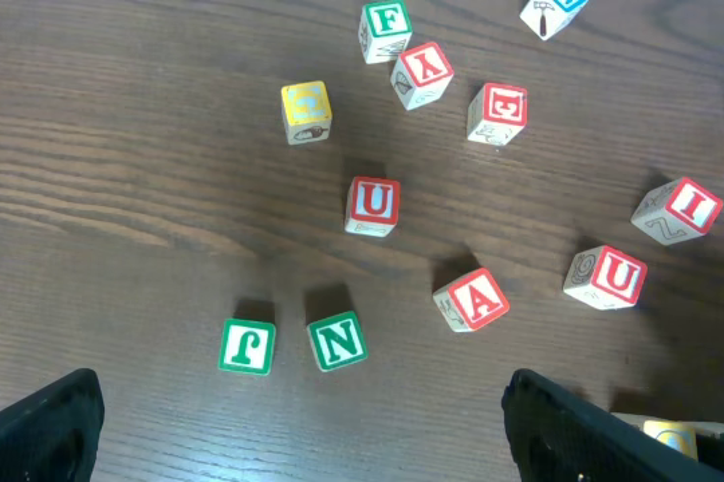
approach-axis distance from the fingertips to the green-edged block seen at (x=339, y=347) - 13 cm
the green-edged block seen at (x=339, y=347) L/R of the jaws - right
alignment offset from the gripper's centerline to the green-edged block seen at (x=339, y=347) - right 2 cm, then down 10 cm
